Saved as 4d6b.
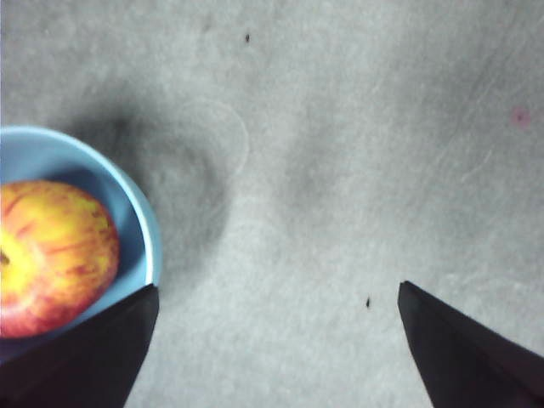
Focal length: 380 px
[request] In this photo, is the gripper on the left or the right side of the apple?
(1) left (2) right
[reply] (2)
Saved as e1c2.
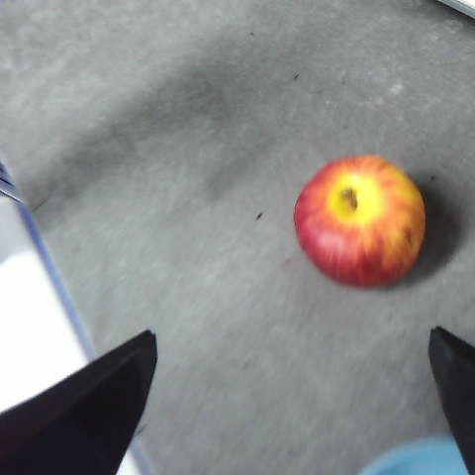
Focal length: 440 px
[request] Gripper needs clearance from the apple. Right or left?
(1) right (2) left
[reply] (2)
